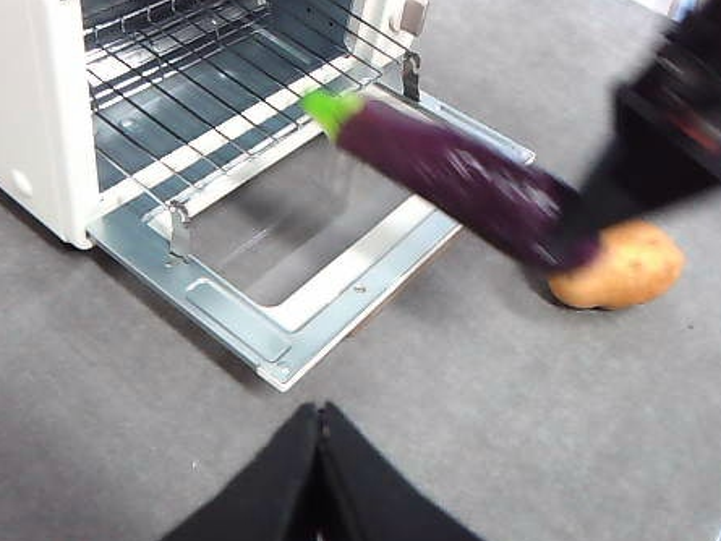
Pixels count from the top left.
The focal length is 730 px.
Of the oven at column 112, row 36 and the spot at pixel column 23, row 329, the shallower in depth is the spot at pixel column 23, row 329.
Of the spot at pixel column 201, row 161 and the spot at pixel column 426, row 110, the lower depth value goes to the spot at pixel column 201, row 161.
From where the picture was taken, the potato at column 616, row 264 is about 498 mm away.
From the viewpoint of this photo, the spot at pixel column 98, row 399 is 411 mm away.
The direct distance between the potato at column 616, row 264 and the oven at column 112, row 36 works out to 411 mm.
